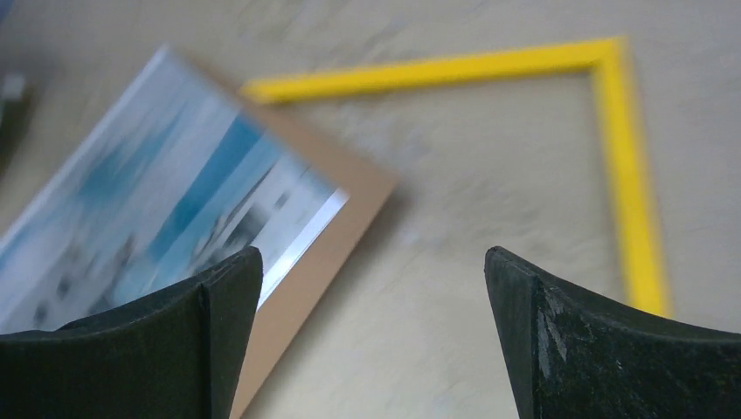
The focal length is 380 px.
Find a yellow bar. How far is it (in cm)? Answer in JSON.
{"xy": [636, 227], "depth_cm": 27.2}
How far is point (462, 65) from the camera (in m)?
0.34
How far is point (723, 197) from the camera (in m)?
0.27
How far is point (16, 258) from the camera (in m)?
0.40
